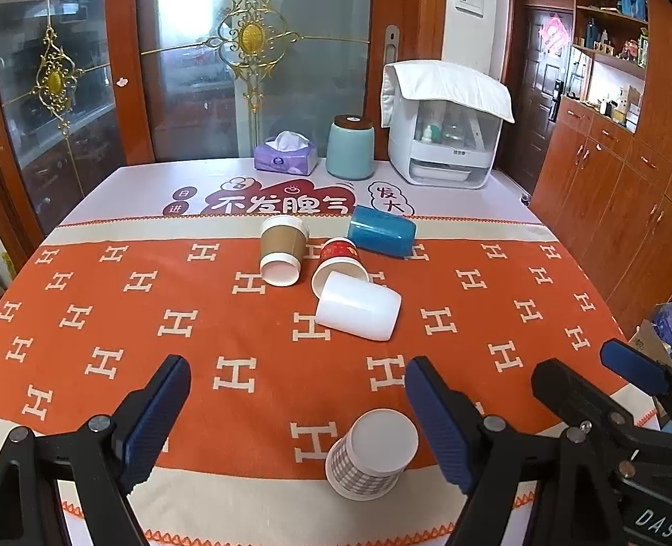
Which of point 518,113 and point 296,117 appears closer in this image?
point 296,117

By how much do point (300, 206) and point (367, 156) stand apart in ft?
0.715

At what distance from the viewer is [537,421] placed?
1.000 ft

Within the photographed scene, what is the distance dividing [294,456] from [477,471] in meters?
0.252

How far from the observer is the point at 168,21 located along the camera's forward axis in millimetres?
526

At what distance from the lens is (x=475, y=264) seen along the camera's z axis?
1.717 ft

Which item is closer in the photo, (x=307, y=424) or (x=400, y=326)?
(x=307, y=424)

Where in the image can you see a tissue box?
[285, 157]

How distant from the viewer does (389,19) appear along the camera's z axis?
61.0 cm

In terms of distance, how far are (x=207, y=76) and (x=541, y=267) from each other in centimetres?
90.5

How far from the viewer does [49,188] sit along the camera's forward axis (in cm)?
103.0

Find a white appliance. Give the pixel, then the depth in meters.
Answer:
(446, 127), 0.653 meters

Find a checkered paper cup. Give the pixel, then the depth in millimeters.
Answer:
[371,455], 203 millimeters

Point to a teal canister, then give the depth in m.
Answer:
(349, 147), 0.670 m

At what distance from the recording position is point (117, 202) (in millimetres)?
582

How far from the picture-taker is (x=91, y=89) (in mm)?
610

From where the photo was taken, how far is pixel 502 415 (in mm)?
313

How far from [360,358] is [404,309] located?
0.104 m

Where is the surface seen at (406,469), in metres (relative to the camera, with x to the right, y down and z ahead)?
(0.076, 0.195, 0.266)

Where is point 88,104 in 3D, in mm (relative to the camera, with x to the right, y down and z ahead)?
(-748, -530, 646)

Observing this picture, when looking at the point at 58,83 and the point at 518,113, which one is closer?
the point at 58,83
